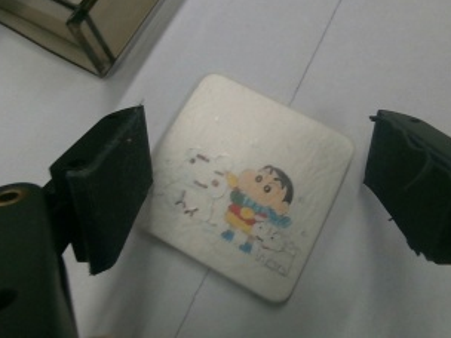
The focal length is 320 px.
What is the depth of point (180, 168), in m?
0.106
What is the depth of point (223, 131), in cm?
10.9
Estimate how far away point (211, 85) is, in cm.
11.2
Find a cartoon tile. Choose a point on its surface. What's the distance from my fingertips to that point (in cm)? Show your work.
Where the fingertips would meet: pixel (251, 146), depth ≈ 10.8 cm
Cartoon tile: pixel (251, 162), depth ≈ 10.7 cm
Ahead = object depth - fingertip depth = 10.7 - 10.8 = -0.1 cm
Right of the fingertips ≈ 0.0 cm
Down from the fingertips ≈ 0.5 cm
Straight-line distance = √(ahead² + right² + down²) = √((-0.1)² + 0.0² + 0.5²) = 0.5 cm
